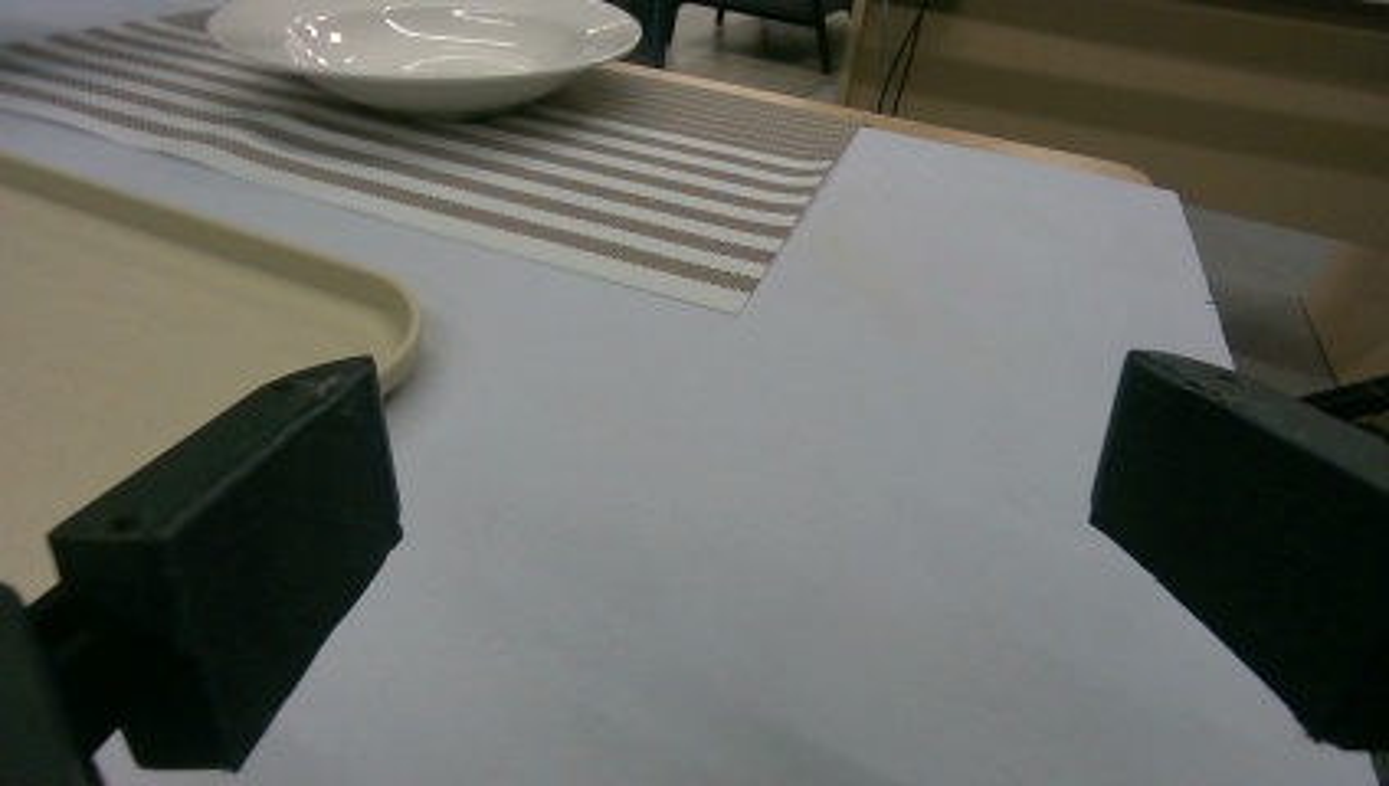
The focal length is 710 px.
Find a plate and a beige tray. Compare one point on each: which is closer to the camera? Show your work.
Plate: pixel (417, 57), depth ≈ 41.7 cm
Beige tray: pixel (165, 309), depth ≈ 21.3 cm
Comparison: 21.3 < 41.7
Answer: beige tray
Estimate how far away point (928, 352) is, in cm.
23.2
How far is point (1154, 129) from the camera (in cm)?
136.5
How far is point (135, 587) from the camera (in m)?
0.052
